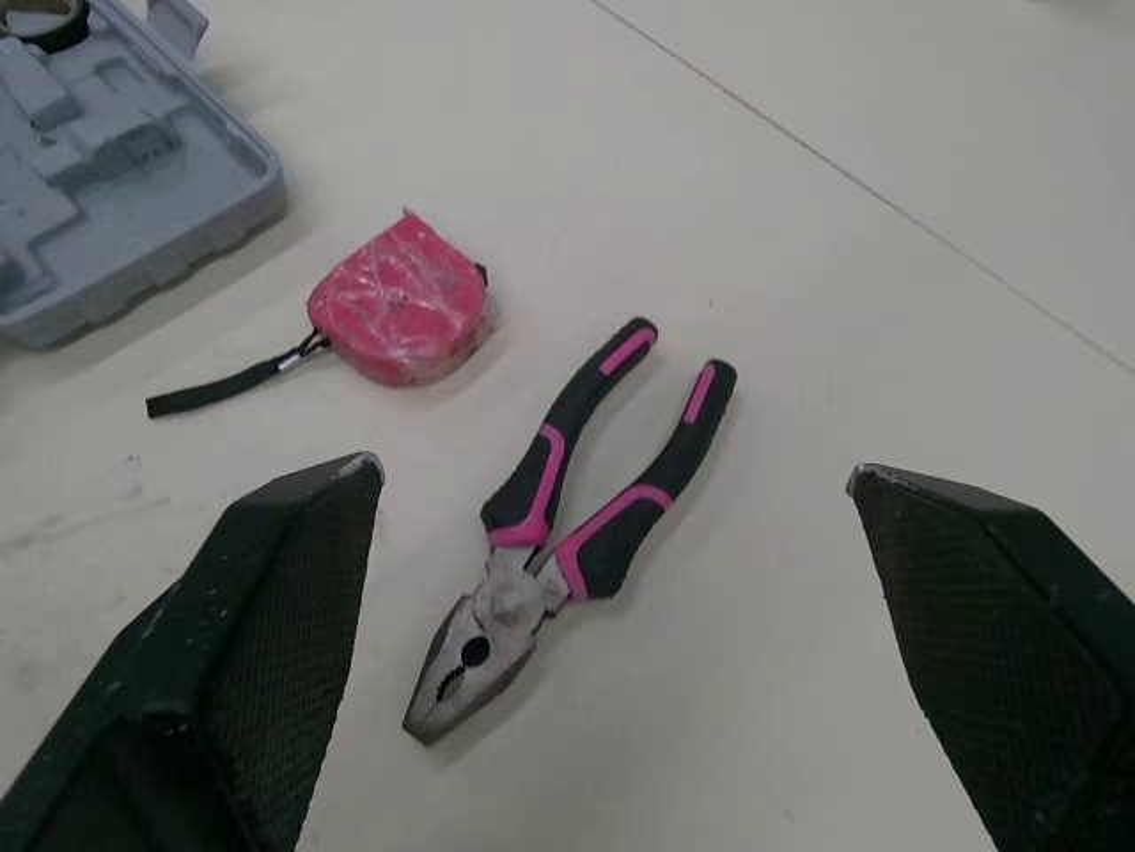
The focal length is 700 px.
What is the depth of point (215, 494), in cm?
22.7
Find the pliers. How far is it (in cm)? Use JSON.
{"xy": [483, 643], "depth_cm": 19.6}
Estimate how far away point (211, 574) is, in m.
0.07
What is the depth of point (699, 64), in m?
0.34
